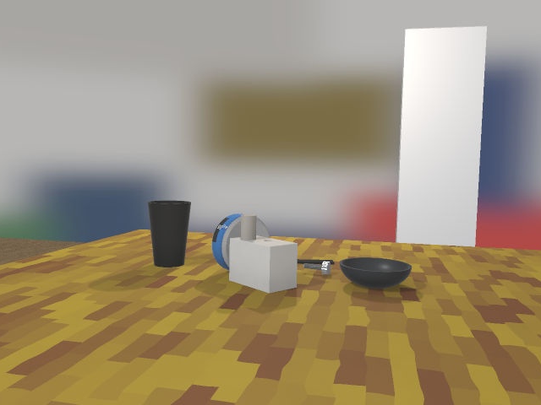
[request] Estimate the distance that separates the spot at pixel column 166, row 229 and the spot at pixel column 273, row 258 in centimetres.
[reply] 20.4 cm
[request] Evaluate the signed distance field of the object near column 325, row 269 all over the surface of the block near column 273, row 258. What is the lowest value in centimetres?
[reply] 7.0 cm
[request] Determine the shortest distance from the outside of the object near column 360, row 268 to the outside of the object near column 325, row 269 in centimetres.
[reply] 2.9 cm
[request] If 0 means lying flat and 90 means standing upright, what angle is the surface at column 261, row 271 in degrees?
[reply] 90 deg
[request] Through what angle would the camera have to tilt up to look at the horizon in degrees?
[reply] 4 deg
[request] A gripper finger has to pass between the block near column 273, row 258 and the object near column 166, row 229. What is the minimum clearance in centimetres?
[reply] 11.1 cm
